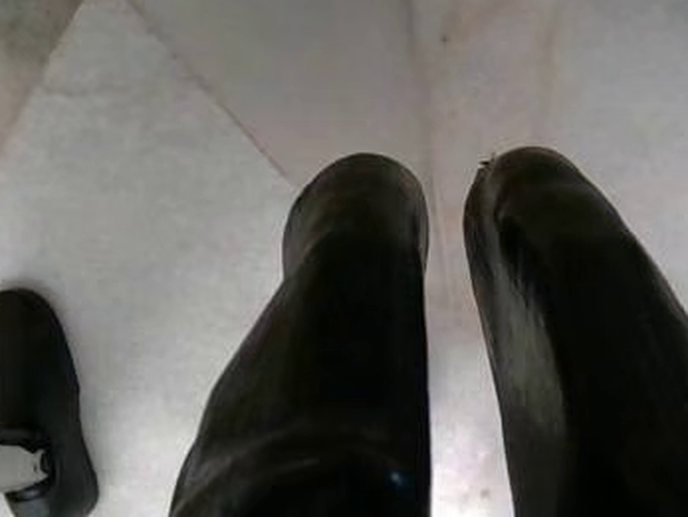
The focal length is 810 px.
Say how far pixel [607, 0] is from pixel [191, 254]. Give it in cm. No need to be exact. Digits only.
39
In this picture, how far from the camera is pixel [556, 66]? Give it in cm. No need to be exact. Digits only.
61
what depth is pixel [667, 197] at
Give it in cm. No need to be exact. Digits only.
61
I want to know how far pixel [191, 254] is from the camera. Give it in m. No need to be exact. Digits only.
0.65
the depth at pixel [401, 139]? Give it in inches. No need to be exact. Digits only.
25
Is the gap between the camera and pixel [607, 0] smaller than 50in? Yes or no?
Yes
